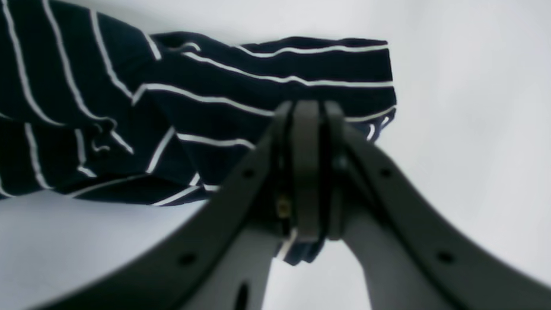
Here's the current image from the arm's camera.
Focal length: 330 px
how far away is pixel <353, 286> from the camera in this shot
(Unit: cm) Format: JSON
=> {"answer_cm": 23.1}
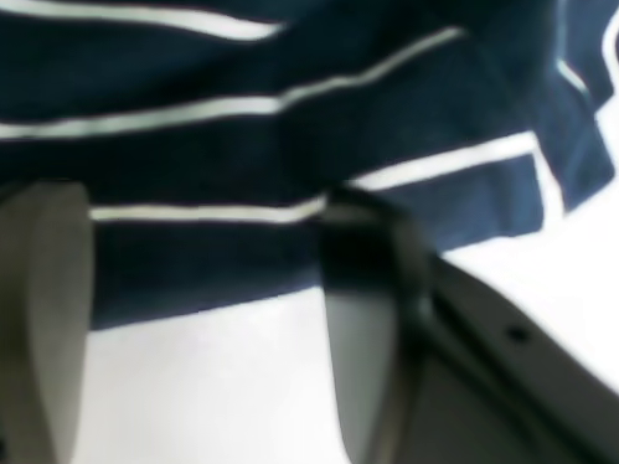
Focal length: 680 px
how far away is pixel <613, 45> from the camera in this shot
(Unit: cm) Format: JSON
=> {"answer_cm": 17.4}
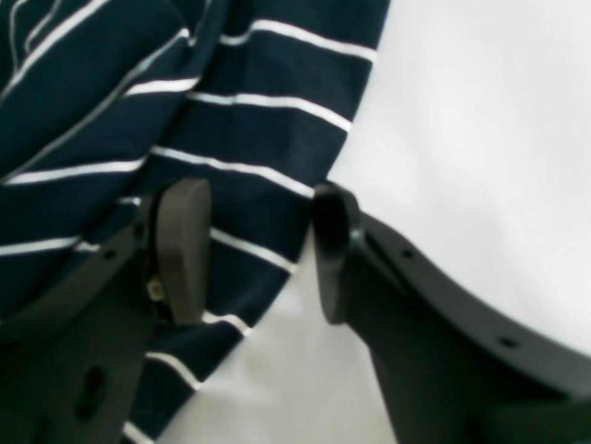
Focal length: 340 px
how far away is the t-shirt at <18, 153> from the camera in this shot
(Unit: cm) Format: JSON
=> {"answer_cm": 10.7}
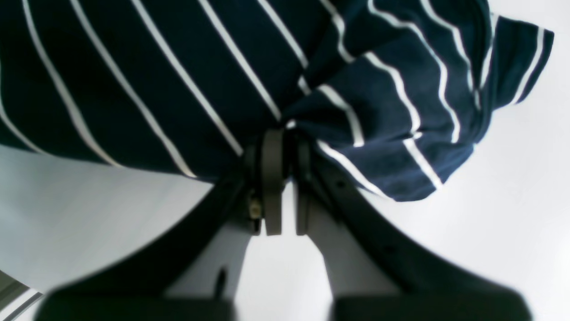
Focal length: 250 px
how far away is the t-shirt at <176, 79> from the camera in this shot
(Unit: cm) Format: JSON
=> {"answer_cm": 12.7}
